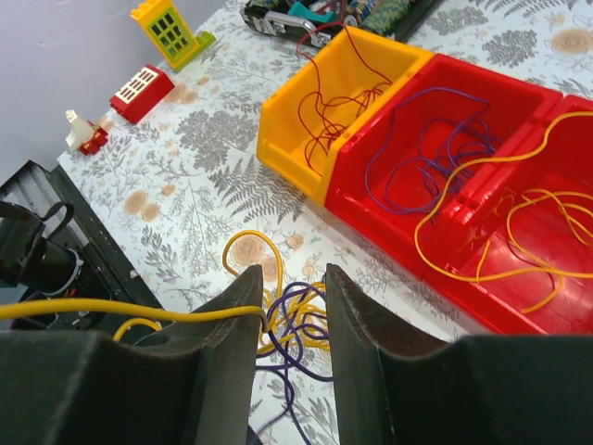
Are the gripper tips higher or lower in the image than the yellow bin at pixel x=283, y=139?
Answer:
lower
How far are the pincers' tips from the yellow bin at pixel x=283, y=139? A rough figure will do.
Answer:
30 cm
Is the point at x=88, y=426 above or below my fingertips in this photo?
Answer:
below
